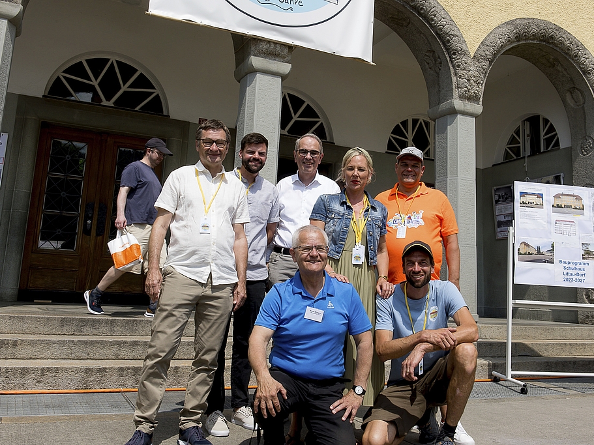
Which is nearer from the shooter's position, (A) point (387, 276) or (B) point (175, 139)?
(A) point (387, 276)

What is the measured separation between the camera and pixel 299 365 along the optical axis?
2757 mm

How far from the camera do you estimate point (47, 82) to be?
724cm

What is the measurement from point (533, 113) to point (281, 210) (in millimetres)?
7435

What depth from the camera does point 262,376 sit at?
2594 mm

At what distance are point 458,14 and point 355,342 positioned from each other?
5394mm

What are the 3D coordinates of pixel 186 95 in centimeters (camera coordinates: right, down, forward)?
(-167, -193, 793)

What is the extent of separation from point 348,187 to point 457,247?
0.96 m

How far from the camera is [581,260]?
5.46 meters

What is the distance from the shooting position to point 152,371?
9.50 feet

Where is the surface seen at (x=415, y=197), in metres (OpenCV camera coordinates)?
(0.85, -0.18, 3.67)

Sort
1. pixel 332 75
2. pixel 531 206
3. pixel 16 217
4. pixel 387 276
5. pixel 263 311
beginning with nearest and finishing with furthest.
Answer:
pixel 263 311, pixel 387 276, pixel 531 206, pixel 16 217, pixel 332 75

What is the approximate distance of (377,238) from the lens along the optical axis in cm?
337

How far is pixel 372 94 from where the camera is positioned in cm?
941

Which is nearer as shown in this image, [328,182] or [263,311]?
[263,311]

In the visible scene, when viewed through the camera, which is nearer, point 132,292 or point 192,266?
point 192,266

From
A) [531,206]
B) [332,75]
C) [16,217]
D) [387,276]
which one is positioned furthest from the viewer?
[332,75]

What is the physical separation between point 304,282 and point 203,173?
0.97 metres

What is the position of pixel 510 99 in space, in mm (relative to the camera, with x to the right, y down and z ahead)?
(4154, -2401, 9972)

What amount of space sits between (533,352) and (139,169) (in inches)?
193

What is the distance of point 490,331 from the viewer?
20.3ft

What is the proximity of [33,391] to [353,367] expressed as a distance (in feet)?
8.12

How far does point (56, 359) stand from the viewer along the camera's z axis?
426 cm
